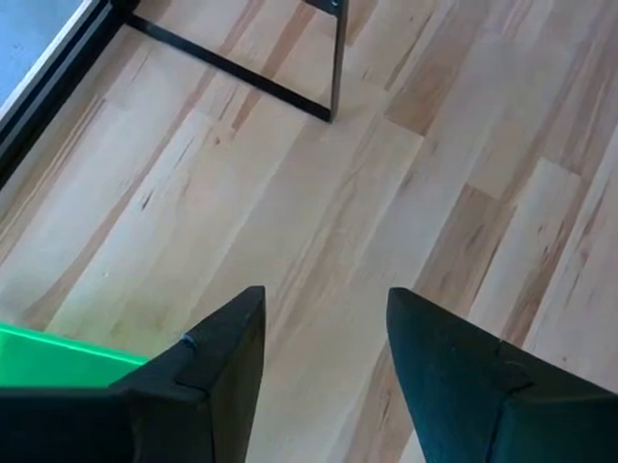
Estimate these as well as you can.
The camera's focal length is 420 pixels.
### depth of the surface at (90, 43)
34.1 cm

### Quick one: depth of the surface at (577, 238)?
32.3 cm

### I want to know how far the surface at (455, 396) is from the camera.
7.3 cm

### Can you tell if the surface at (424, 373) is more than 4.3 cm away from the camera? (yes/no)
Yes

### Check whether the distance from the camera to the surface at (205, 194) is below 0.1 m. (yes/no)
No

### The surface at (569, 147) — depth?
33.9 cm

